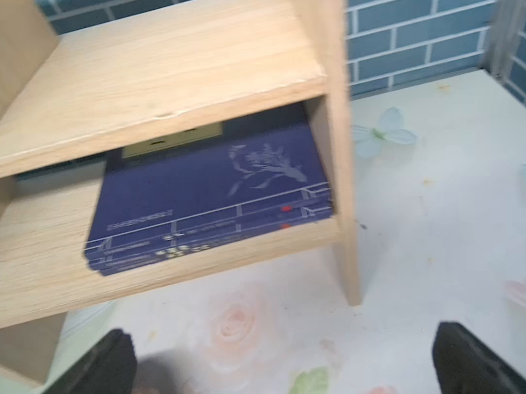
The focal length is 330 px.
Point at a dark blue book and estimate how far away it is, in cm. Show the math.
Pixel: (208, 198)
Edge pixels: (187, 145), (214, 247)
Span in pixels = sqrt((214 - 187)^2 + (247 - 145)^2) = 106 px
Real span: about 9.0 cm
Distance = focal length * real span / span in pixels = 330 * 9.0 / 106 = 28.0 cm
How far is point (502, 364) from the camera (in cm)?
7.3
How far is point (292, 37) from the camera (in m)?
0.194
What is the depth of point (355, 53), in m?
0.539
